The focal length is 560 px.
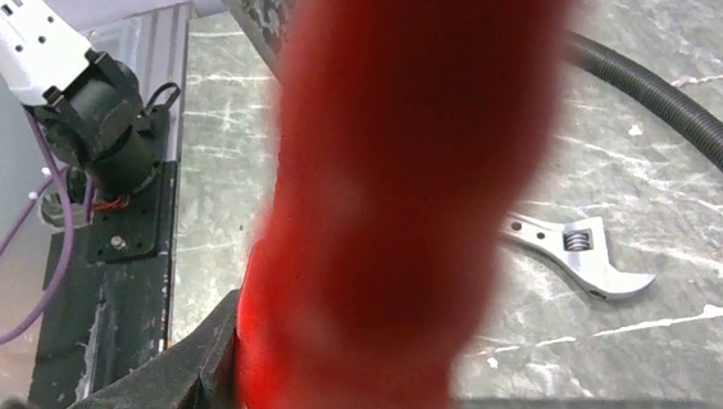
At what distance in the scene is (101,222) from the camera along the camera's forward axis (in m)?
0.532

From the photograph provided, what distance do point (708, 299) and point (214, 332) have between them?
1.414ft

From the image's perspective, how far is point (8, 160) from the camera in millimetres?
610

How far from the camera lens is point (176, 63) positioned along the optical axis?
0.669m

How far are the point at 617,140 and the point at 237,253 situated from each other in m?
0.357

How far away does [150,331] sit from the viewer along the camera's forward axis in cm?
46.3

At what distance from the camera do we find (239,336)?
11.0 cm

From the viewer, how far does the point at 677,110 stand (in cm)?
51.2

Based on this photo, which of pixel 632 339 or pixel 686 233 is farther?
pixel 686 233

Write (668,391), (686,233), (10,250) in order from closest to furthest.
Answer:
(668,391), (686,233), (10,250)

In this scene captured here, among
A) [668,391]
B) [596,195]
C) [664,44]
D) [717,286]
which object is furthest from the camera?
[664,44]

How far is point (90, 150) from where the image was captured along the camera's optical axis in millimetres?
465

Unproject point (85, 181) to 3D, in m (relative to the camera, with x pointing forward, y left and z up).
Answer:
(0.551, 0.285, 0.024)

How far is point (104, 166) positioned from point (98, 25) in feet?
1.096

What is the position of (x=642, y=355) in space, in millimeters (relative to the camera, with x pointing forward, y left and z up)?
(408, -199, -108)

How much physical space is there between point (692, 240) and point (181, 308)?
423mm

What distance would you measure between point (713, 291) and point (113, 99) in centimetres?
49.9

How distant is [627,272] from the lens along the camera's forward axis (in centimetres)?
44.6

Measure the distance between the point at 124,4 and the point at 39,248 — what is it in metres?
0.373

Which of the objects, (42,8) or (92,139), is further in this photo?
(92,139)

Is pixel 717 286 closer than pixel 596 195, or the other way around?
pixel 717 286

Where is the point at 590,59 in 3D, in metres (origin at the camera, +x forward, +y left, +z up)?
(0.569, -0.220, 0.140)

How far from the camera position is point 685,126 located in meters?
0.507
